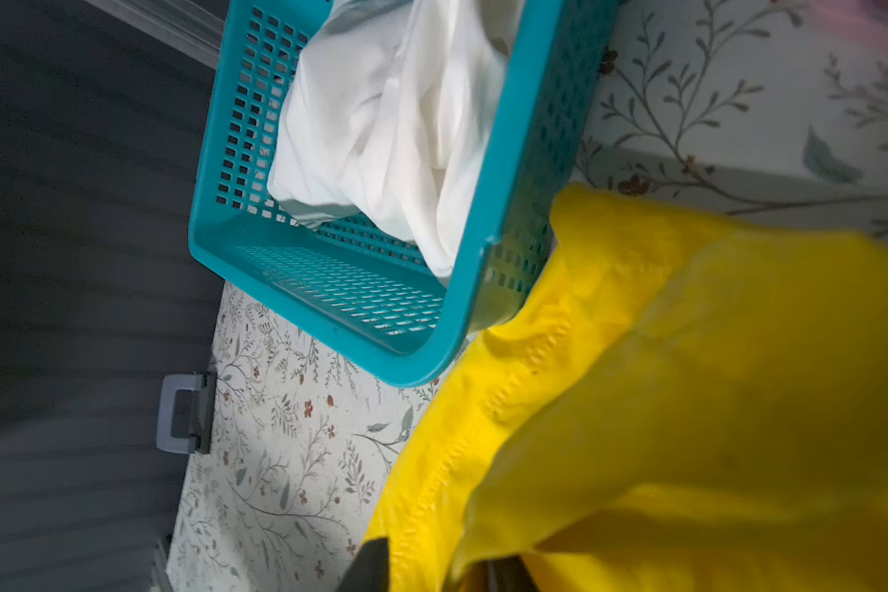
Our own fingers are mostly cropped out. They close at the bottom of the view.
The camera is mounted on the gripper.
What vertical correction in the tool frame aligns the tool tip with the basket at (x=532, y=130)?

0.082 metres up

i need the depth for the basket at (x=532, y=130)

approximately 0.138 metres

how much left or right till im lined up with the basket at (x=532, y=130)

0.029 metres to the right

